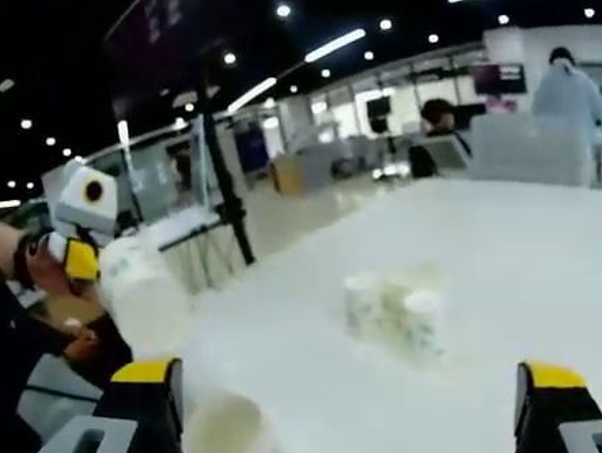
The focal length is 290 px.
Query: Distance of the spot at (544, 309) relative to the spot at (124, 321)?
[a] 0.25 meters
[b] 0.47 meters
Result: [b] 0.47 meters
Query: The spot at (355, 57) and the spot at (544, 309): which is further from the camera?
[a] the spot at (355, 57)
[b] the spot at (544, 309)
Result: [a] the spot at (355, 57)
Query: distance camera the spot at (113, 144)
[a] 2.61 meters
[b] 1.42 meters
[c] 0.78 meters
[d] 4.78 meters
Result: [d] 4.78 meters
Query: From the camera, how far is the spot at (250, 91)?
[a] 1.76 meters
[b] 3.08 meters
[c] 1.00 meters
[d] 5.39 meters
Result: [d] 5.39 meters
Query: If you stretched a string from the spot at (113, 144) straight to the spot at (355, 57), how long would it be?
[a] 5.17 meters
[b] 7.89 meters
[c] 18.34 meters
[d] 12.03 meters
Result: [a] 5.17 meters
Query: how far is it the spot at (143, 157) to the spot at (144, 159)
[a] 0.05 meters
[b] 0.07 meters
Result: [b] 0.07 meters
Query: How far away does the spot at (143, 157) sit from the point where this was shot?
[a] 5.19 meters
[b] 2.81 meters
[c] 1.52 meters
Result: [a] 5.19 meters
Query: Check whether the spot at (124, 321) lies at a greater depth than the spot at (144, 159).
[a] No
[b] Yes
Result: [a] No
